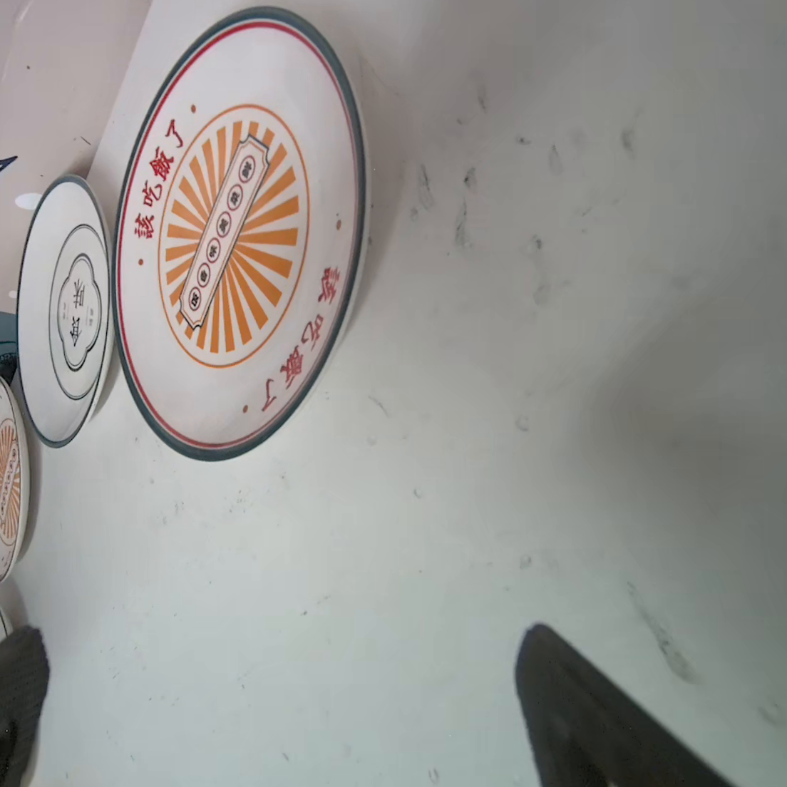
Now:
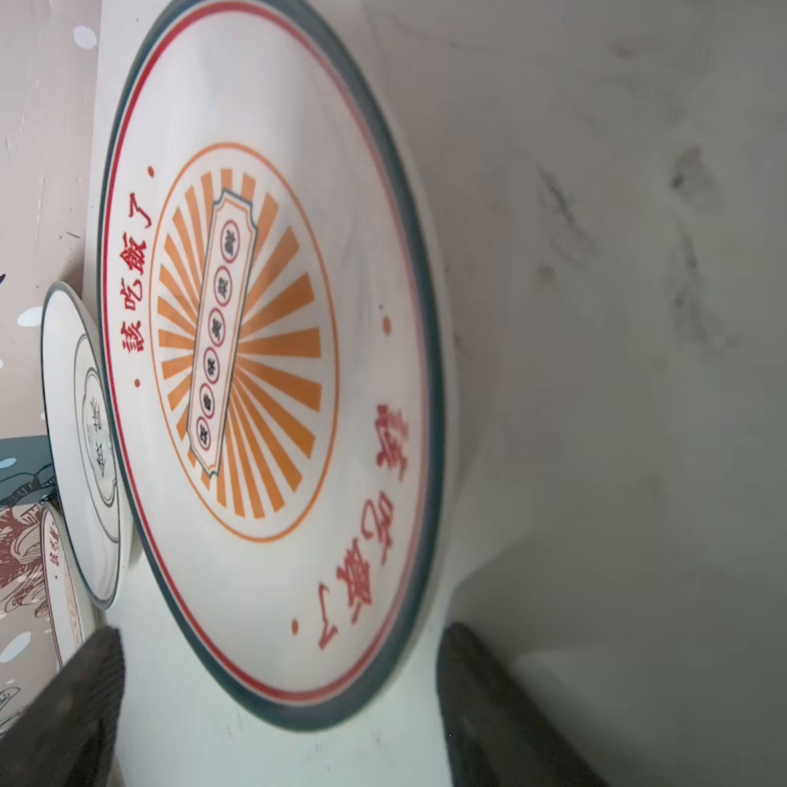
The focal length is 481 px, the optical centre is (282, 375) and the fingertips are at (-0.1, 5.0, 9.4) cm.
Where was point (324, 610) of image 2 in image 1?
[268, 392]
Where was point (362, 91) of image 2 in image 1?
[352, 103]
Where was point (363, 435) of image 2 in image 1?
[313, 287]
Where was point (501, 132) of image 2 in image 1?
[409, 143]
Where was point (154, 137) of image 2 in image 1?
[202, 87]
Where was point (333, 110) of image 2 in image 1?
[333, 107]
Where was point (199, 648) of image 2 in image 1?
[167, 436]
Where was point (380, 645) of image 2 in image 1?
[300, 388]
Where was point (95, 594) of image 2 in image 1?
[48, 438]
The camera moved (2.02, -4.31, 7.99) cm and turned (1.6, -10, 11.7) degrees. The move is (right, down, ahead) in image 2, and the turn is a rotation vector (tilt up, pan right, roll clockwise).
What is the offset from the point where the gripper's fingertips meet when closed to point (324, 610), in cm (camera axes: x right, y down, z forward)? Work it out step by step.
Same point in image 1: (268, 392)
Lens distortion: small
Corrected for the turn = (268, 392) rotated by (-1.6, 10, -11.7) degrees = (357, 400)
Disparity in y = 400 - 610 = -210 px
Pixels from centre = 400 - 375 = 25 px
Depth = (focal length * move down - pixels from centre * move ahead) / disparity = (481 * (-4.31) - 25 * 7.99) / (-210) = (-2073.11 - 199.75) / (-210) = -2272.86 / (-210) = 10.8 cm
Right of the camera: about 0.9 cm
Down from the camera: about 5.0 cm
Offset = (right, down, depth) - fingertips = (0.9, 5.0, 10.8) - (-0.1, 5.0, 9.4) = (1.0, 0.0, 1.4) cm
Would closing now pinch that exact spot? maybe
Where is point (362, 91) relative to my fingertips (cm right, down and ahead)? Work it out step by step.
Same point in image 1: (352, 103)
Lens distortion: small, but non-square pixels can throw off triangulation
Depth by eye: about 7.5 cm
Right of the camera: about 1.3 cm
Down from the camera: about -4.2 cm
Offset = (right, down, depth) - fingertips = (1.3, -4.2, 7.5) - (-0.1, 5.0, 9.4) = (1.4, -9.2, -1.9) cm
Would closing now pinch that exact spot? no
